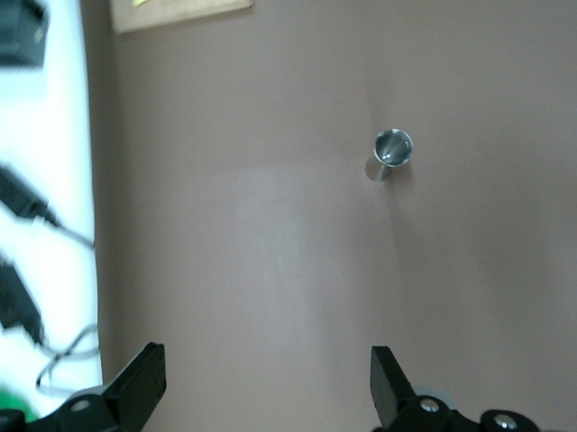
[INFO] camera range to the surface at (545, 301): 0.500 meters
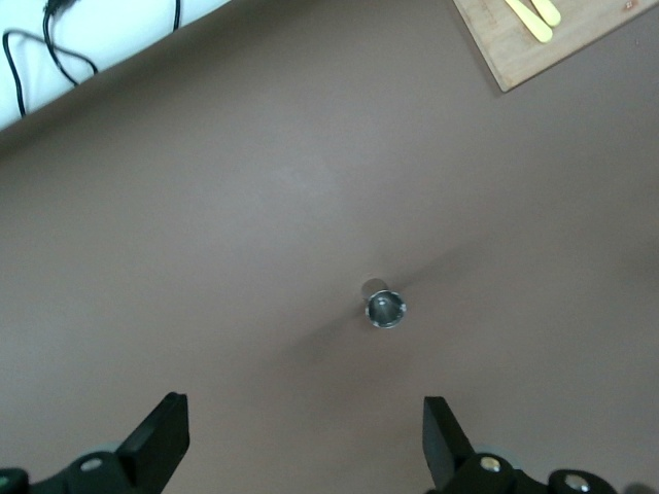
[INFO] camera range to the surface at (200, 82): 0.574 meters
